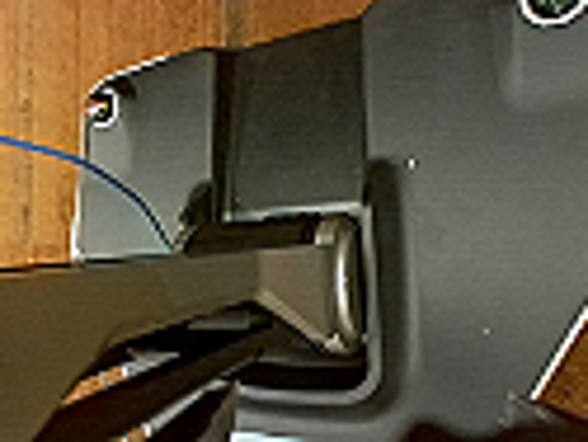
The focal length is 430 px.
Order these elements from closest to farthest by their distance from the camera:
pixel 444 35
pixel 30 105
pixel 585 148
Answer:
pixel 585 148 < pixel 444 35 < pixel 30 105

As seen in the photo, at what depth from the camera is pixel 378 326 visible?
368 mm

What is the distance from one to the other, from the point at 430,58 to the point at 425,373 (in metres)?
0.288

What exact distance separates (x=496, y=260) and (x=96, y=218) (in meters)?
0.484

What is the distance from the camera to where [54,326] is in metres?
0.147

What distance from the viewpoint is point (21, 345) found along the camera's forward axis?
0.450 ft

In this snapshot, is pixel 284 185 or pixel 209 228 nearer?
pixel 209 228

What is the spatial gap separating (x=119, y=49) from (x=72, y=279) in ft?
3.035

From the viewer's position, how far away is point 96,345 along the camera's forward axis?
159mm

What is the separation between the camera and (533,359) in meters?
0.335

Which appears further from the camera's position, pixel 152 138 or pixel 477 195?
pixel 152 138

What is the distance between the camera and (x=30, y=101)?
1088mm

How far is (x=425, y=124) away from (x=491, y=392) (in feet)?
0.784

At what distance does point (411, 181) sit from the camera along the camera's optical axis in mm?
389

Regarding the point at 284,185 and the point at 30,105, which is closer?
the point at 284,185

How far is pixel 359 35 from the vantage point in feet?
1.508

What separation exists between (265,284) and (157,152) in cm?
33.9

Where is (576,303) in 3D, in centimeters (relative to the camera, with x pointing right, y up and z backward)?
(22.3, -6.5, -33.0)

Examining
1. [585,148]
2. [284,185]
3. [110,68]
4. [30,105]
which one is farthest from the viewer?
[30,105]

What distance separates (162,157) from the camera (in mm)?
537

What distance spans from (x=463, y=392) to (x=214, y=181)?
337 millimetres

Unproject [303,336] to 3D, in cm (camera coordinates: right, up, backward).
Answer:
(0.7, -8.4, -30.8)

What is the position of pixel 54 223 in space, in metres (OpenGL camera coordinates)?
(-0.586, -0.006, -1.054)
